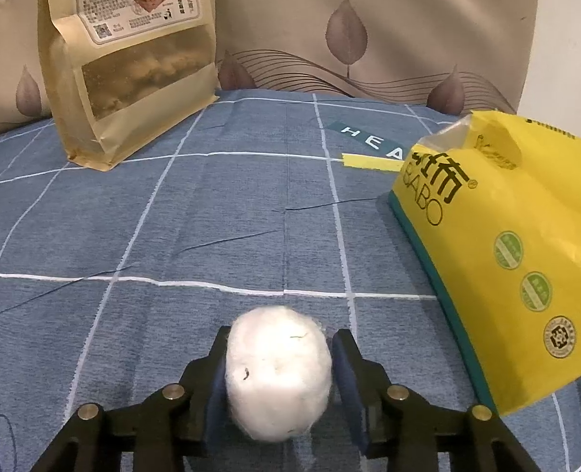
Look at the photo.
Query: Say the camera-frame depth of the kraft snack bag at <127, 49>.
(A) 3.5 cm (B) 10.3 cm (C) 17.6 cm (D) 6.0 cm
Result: C
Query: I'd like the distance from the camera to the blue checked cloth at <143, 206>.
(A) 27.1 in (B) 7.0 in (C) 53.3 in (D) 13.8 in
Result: B
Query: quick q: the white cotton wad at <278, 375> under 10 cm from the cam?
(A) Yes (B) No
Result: A
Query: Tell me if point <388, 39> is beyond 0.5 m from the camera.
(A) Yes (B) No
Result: B
